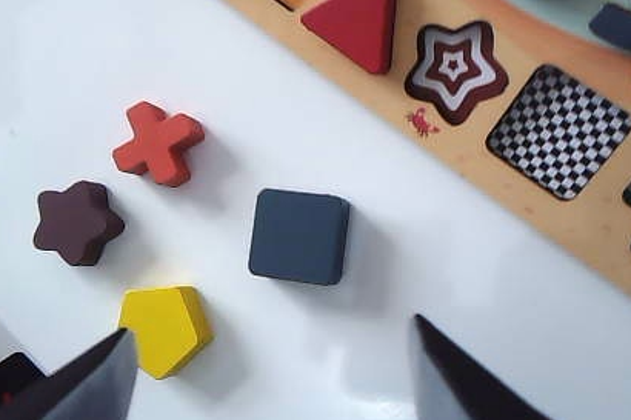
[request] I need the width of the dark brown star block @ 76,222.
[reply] 1.3 in
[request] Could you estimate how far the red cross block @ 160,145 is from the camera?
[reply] 10.7 in
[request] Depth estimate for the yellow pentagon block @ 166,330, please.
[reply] 10.5 in
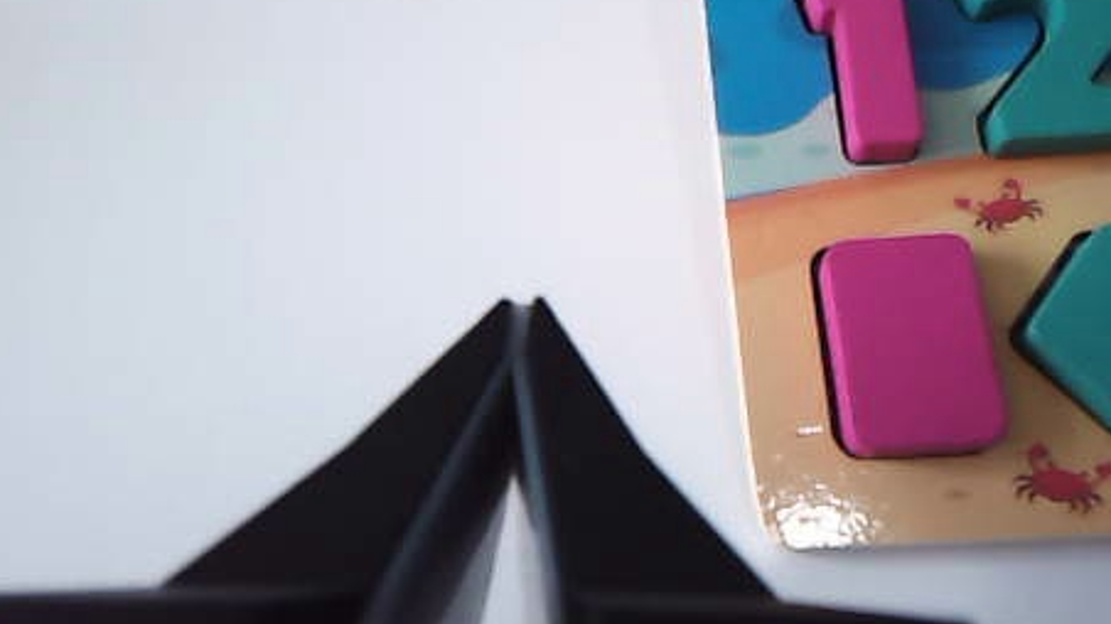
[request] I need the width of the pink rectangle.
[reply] 1.1 in
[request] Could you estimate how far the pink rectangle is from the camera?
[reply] 7.1 in
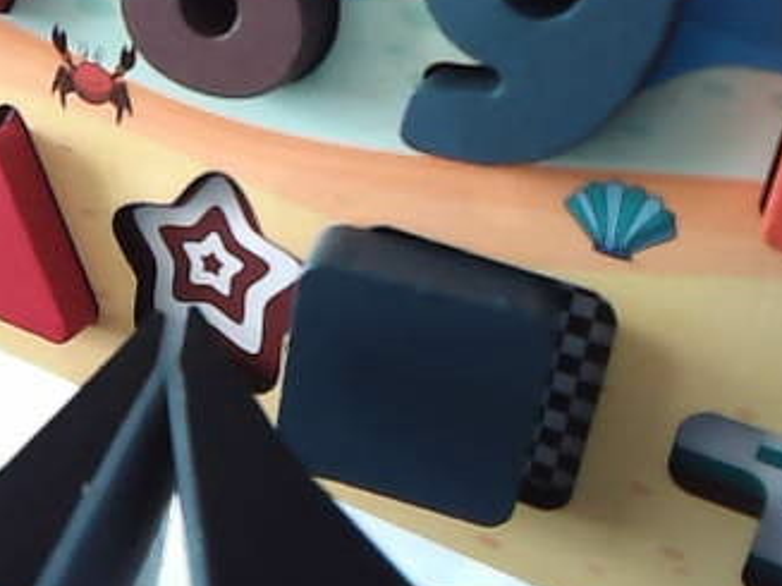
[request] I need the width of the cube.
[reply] 1.7 in
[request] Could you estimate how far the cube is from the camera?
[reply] 5.5 in
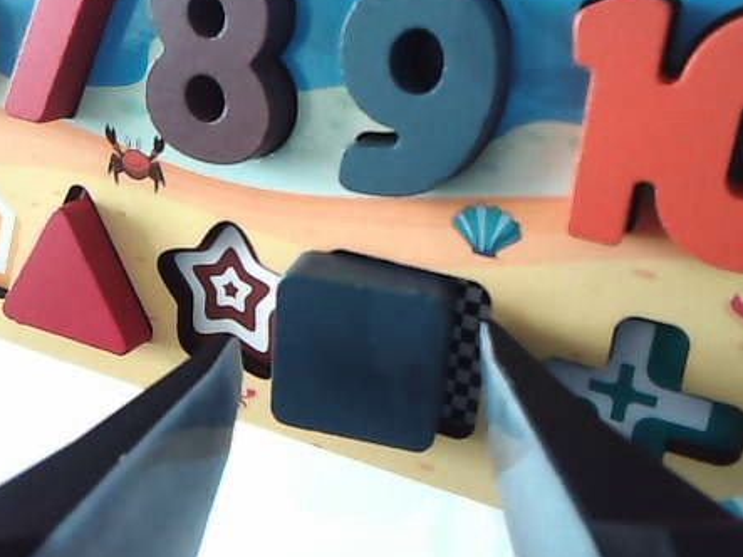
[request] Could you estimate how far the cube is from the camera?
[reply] 5.6 in
